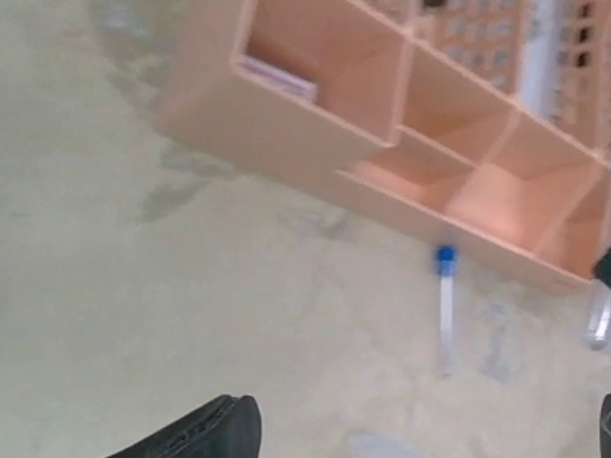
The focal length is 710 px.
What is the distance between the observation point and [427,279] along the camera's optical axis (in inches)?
17.76

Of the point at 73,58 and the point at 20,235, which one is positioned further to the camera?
the point at 73,58

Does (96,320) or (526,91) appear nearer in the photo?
(96,320)

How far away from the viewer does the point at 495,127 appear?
1.313ft

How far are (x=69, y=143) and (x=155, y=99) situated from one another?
0.05m

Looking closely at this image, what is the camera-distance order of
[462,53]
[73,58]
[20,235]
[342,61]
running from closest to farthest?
[20,235] < [73,58] < [342,61] < [462,53]

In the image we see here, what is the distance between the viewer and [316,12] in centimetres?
35.7

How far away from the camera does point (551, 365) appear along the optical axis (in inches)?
19.75

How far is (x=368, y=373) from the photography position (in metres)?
0.41

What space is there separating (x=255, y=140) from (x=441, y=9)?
202mm

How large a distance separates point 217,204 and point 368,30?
0.385ft

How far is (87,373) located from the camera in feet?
1.11

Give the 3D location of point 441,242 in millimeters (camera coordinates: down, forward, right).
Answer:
(8, 448, 87)

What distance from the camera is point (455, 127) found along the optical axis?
0.43 m

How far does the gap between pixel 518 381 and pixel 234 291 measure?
22.3cm

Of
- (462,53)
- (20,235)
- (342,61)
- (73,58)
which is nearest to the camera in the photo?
(20,235)

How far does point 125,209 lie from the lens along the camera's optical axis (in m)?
0.36

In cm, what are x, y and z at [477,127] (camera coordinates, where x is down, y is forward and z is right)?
(-6.1, 41.3, 10.2)

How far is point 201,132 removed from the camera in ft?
1.19

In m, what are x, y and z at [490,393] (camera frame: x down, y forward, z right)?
(0.112, 0.463, 0.125)

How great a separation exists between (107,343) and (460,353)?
0.726ft

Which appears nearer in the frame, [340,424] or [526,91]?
[340,424]

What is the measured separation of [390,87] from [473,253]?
0.496 ft
